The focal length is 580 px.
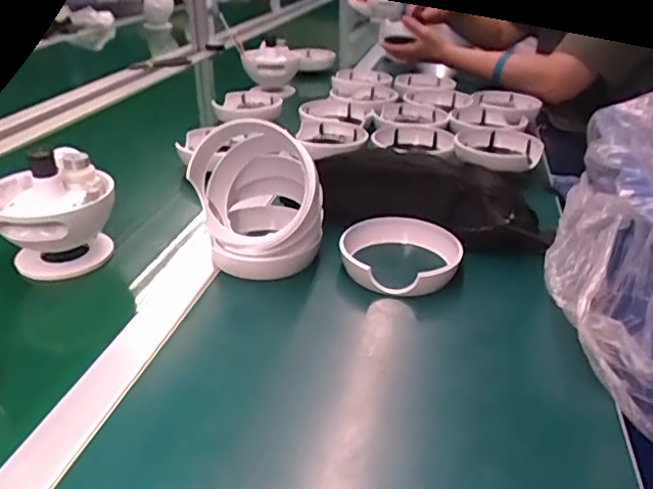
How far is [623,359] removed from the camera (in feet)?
1.372

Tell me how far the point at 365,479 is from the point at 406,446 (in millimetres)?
44

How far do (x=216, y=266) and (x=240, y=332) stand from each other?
0.103m

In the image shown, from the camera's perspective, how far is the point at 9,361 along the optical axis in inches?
22.44

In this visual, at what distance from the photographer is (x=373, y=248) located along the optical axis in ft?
2.052

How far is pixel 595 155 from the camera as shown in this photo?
61.0 centimetres

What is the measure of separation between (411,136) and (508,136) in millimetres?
156

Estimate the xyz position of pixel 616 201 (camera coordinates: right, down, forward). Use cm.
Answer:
(25.1, -3.7, 50.1)

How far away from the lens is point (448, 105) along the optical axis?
1035mm

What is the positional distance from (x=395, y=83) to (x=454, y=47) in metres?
0.761

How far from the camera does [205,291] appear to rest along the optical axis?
54.6 cm

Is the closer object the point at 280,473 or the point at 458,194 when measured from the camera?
the point at 280,473

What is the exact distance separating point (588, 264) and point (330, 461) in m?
0.262

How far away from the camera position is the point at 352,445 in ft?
1.241

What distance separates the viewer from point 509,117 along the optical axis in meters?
0.988

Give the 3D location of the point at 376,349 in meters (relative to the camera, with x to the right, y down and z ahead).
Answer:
(0.040, 0.084, 0.462)

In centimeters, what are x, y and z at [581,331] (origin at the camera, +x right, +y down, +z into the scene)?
(19.3, 6.5, 43.5)

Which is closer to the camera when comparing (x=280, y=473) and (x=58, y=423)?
(x=280, y=473)

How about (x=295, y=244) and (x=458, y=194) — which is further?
(x=458, y=194)

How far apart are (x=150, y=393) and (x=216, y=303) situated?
0.129m

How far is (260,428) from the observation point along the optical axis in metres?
0.391

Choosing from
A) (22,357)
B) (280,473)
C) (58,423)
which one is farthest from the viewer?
(22,357)

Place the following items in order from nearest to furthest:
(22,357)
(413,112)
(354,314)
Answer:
(354,314)
(22,357)
(413,112)
